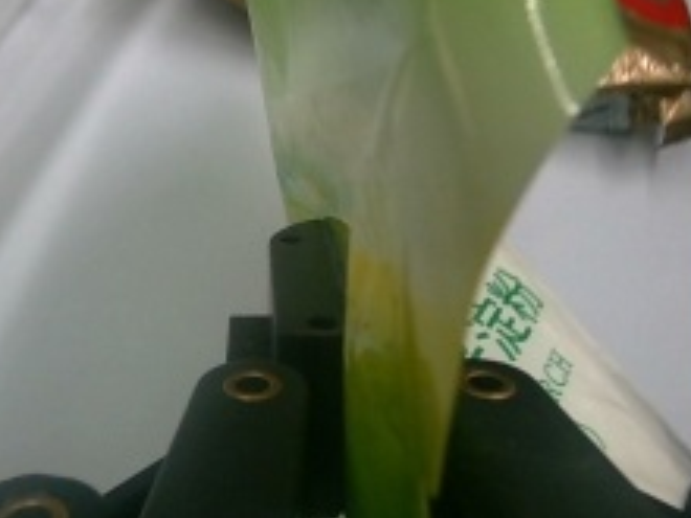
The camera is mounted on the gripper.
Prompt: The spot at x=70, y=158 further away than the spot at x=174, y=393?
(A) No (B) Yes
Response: B

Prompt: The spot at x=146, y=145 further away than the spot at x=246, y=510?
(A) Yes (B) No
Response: A

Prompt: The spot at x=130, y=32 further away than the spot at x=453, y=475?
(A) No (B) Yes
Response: B

